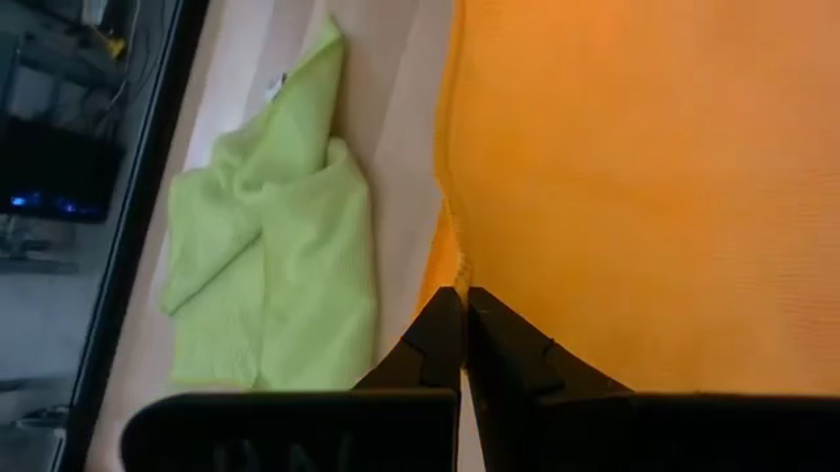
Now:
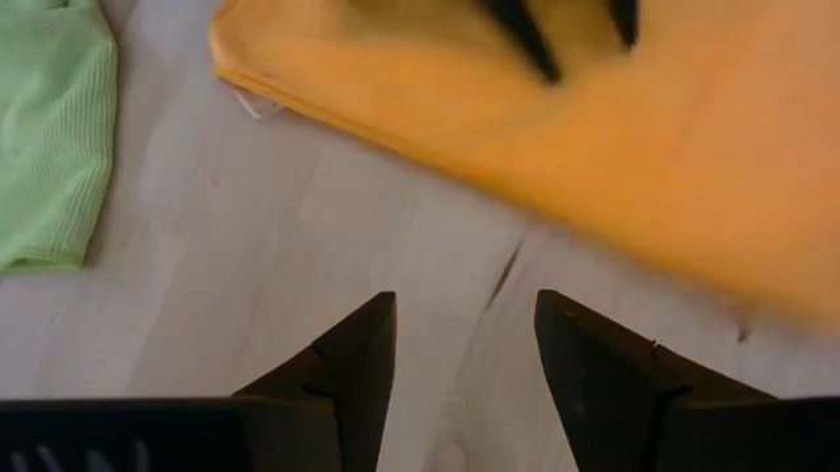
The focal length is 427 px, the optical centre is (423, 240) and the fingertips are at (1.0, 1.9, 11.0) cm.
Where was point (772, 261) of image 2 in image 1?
out of view
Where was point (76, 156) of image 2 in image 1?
[351, 301]
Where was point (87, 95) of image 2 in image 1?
[353, 243]
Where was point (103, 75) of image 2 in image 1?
[362, 220]
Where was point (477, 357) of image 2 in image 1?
out of view
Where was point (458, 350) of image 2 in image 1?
out of view
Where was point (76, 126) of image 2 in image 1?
[348, 273]
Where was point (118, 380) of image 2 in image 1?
out of view
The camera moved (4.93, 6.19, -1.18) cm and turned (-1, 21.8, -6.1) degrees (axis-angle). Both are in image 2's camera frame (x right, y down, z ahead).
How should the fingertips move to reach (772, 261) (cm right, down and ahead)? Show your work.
Same point in image 1: out of view, so can't triangulate
Depth by eye ≈ 15.5 cm
Right of the camera ≈ 12.9 cm
Down from the camera ≈ 0.8 cm
From the fingertips = (right, down, depth) - fingertips = (12.9, 0.8, 15.5) - (1.0, 1.9, 11.0) = (11.9, -1.1, 4.5) cm
If I closed now, would that point be between the fingertips? no
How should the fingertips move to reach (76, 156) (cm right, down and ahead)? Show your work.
Same point in image 1: (351, 301)
Lens distortion: small
With the camera's turn undone = (351, 301) rotated by (1, -21.8, 6.1) degrees = (156, 283)
Parallax in y = 283 - 156 = 127 px
Pixels from centre = 283 - 240 = 43 px
Depth = (focal length * move down - pixels from centre * move ahead) / parallax = (427 * 6.19 - 43 * (-1.18)) / 127 = (2643.13 - (-50.74)) / 127 = 2693.87 / 127 = 21.2 cm
Right of the camera ≈ -17.5 cm
Down from the camera ≈ -4.2 cm
From the fingertips = (right, down, depth) - fingertips = (-17.5, -4.2, 21.2) - (1.0, 1.9, 11.0) = (-18.5, -6.1, 10.2) cm
If I closed now, would that point be between the fingertips? no
